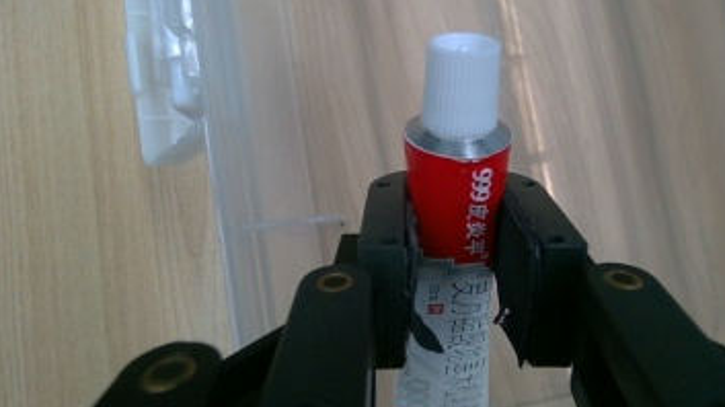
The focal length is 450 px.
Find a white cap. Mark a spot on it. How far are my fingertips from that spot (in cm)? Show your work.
Where the fingertips would meet: at (449, 202), depth ≈ 11.2 cm
White cap: at (465, 54), depth ≈ 8.0 cm
Ahead = object depth − fingertip depth = 8.0 − 11.2 = -3.2 cm
Right of the fingertips ≈ 0.0 cm
Down from the fingertips ≈ -2.9 cm
Total distance = √(ahead² + right² + down²) = √((-3.2)² + 0.0² + (-2.9)²) = 4.3 cm
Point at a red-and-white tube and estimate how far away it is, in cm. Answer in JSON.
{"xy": [459, 138], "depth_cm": 8.6}
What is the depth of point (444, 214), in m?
0.089
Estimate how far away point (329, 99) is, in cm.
20.1
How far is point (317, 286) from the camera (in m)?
0.069
